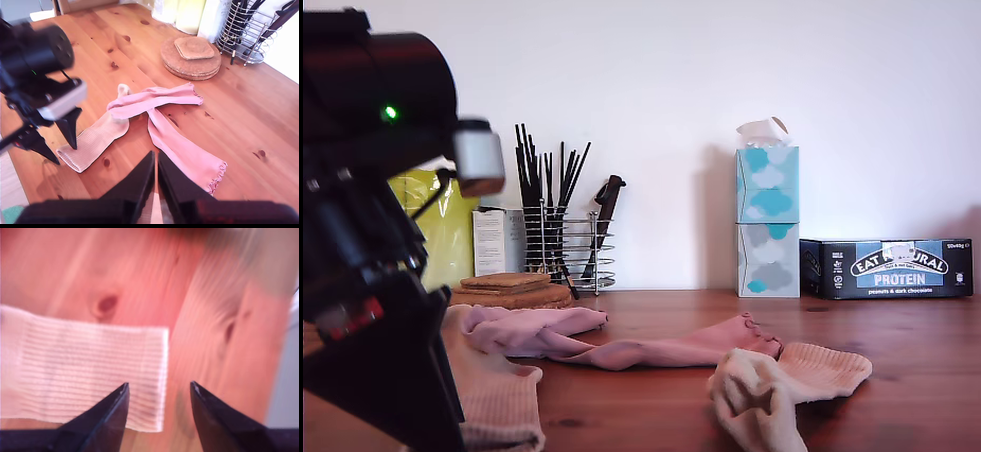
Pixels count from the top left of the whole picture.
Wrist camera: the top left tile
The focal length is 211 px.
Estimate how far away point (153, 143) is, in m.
0.444
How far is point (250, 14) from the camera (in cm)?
59.5
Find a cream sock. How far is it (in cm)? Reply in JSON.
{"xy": [94, 137], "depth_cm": 43.4}
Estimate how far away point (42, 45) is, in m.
0.242
